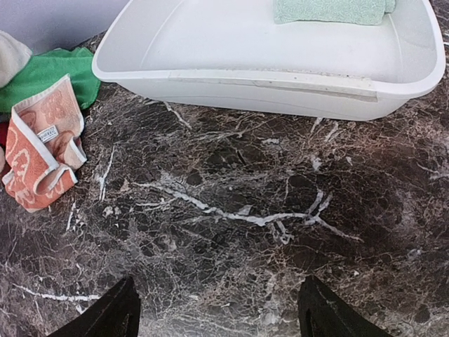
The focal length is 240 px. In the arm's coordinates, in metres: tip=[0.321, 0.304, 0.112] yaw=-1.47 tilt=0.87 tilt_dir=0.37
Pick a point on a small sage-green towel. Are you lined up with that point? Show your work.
Small sage-green towel: pixel (360, 12)
Where the gripper would land if lowered straight down: (256, 276)
Error right in the picture ≈ 0.153 m
Error up in the picture ≈ 0.256 m
Picture right, in the arm's axes = (cos(yaw), sin(yaw)) = (cos(-1.47), sin(-1.47)) = (0.101, -0.995)
Picture up, in the arm's axes = (-sin(yaw), cos(yaw)) = (0.995, 0.101)
Move = error right * picture right + error up * picture up = 0.153 * (0.101, -0.995) + 0.256 * (0.995, 0.101) = (0.270, -0.126) m
Goal = tip + move = (0.321, 0.304) + (0.270, -0.126) = (0.591, 0.178) m
Length of the move = sqrt(0.270^2 + (-0.126)^2) = 0.298 m
Lined up (within 0.02 m)? 0.298 >= 0.02, so no
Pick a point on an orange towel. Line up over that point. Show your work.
Orange towel: pixel (44, 151)
Where the gripper would land if lowered straight down: (256, 276)
Error right in the picture ≈ -0.261 m
Error up in the picture ≈ 0.134 m
Picture right, in the arm's axes = (cos(yaw), sin(yaw)) = (cos(-1.47), sin(-1.47)) = (0.101, -0.995)
Picture up, in the arm's axes = (-sin(yaw), cos(yaw)) = (0.995, 0.101)
Move = error right * picture right + error up * picture up = -0.261 * (0.101, -0.995) + 0.134 * (0.995, 0.101) = (0.107, 0.273) m
Goal = tip + move = (0.321, 0.304) + (0.107, 0.273) = (0.428, 0.577) m
Length of the move = sqrt(0.107^2 + 0.273^2) = 0.293 m
Already lined up (within 0.02 m)? 0.293 >= 0.02, so no
